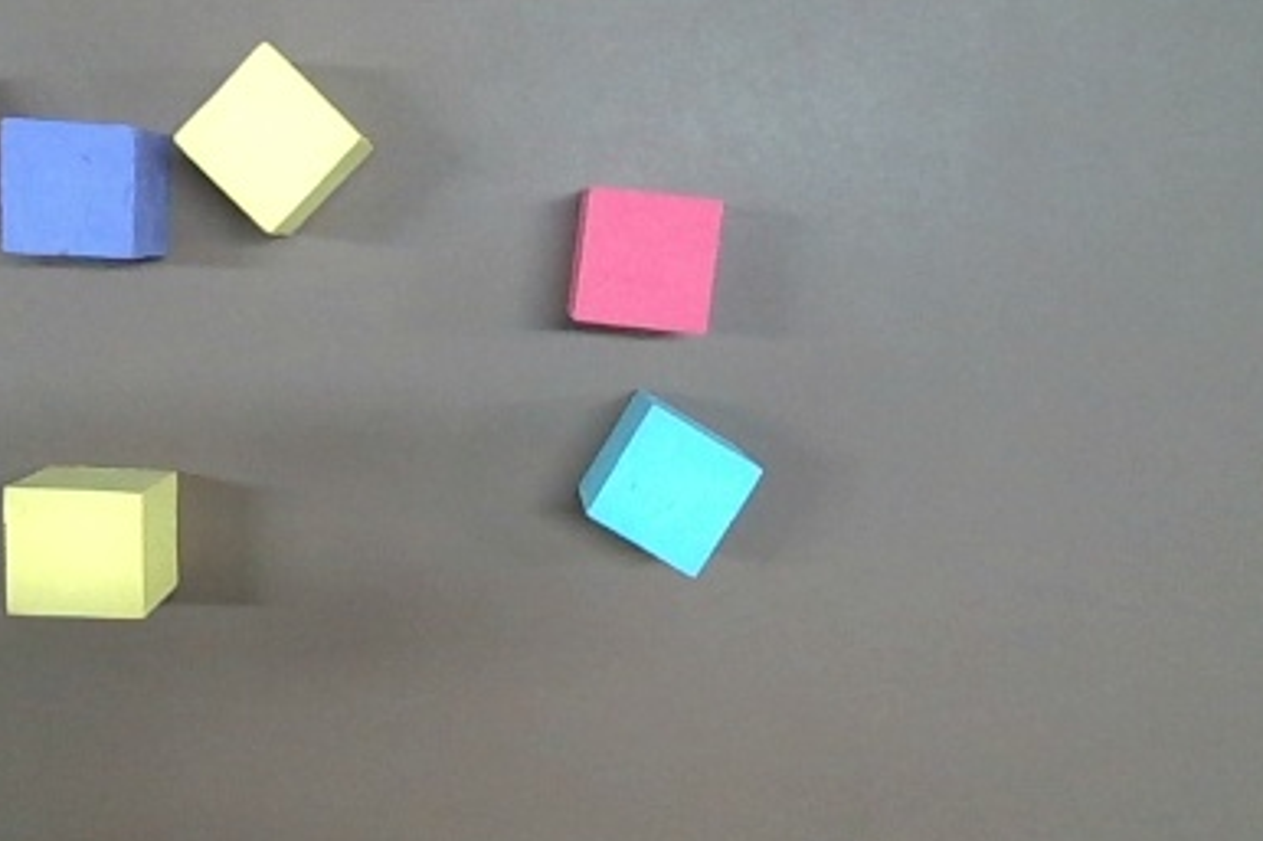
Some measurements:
Q: If the items were listed from top to bottom as they appear in the image, would the light blue block at (662, 482) come after the yellow block at (269, 139)?
[a] yes
[b] no
A: [a] yes
Q: Reading the scene right to left like a line of text, which comes first, the light blue block at (662, 482) or the yellow block at (269, 139)?
[a] the light blue block
[b] the yellow block
A: [a] the light blue block
Q: Should the camera swing right or left to bring the yellow block at (269, 139) toward the centre of the view?
[a] left
[b] right
A: [a] left
